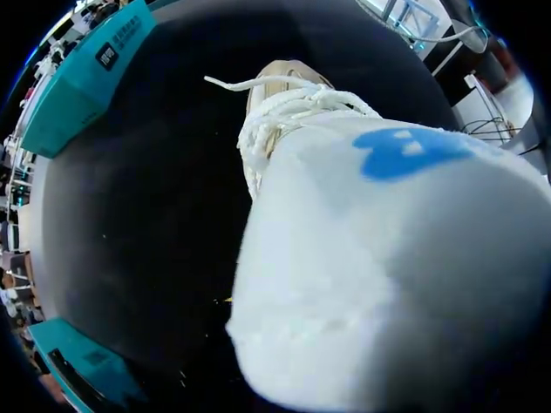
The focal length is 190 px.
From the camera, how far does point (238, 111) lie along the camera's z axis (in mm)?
182

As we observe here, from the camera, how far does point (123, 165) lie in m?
0.175

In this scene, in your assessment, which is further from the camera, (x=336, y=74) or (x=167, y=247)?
(x=336, y=74)

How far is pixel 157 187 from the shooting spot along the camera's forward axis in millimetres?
171

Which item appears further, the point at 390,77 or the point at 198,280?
the point at 390,77

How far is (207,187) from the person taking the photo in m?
0.171

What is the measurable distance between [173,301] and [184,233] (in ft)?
0.253

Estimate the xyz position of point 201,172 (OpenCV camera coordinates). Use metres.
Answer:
(-0.074, -0.035, 0.173)

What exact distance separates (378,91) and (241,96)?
18.6 cm

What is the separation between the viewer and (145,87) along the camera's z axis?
0.191 meters

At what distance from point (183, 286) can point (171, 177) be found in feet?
0.375

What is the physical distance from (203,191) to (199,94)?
0.129 m

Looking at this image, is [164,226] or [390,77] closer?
[164,226]

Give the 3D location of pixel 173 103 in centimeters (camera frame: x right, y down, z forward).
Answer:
(-13.2, -13.5, 18.5)

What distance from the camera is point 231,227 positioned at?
0.547 feet

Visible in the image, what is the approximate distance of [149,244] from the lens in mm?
163

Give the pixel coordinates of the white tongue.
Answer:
(389, 260)

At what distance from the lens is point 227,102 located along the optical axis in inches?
7.25
